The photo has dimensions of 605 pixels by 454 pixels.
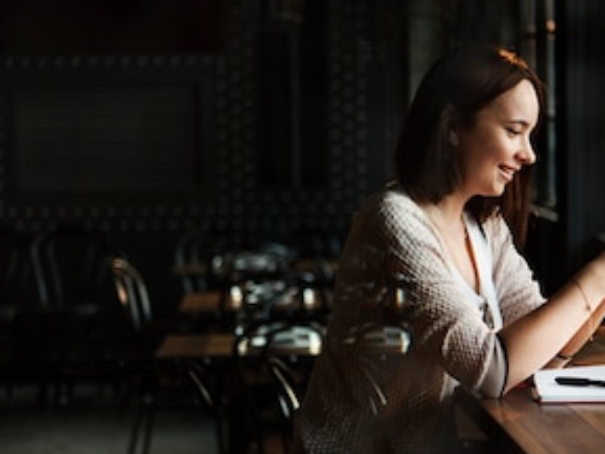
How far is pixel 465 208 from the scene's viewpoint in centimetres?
259

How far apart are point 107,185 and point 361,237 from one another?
347 inches

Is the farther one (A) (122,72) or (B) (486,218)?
(A) (122,72)

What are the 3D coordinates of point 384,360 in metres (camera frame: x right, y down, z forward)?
(0.13, 0.21, 2.97)

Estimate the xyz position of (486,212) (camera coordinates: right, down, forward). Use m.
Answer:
(0.25, -0.02, 2.51)

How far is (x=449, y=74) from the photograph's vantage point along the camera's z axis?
2483mm

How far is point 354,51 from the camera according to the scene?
1161 centimetres

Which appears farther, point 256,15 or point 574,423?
point 256,15

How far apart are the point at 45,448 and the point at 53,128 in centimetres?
296

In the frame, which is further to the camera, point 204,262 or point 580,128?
point 204,262

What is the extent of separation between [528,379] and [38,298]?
8.45 meters

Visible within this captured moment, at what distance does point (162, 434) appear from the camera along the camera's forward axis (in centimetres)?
953

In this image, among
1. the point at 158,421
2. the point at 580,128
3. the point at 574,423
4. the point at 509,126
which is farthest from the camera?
the point at 158,421

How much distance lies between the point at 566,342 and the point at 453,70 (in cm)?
45

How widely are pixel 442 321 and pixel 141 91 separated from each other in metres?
8.88

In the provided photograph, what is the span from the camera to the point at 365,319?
2839 mm

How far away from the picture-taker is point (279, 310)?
721 centimetres

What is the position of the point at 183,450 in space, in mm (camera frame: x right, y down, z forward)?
(-568, 1067, 9021)

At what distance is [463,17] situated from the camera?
7249 mm

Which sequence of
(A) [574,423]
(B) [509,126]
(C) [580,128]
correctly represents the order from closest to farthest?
1. (B) [509,126]
2. (A) [574,423]
3. (C) [580,128]

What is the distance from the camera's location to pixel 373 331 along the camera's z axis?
2844 millimetres

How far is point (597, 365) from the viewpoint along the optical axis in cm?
299

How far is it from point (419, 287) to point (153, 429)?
6986 millimetres
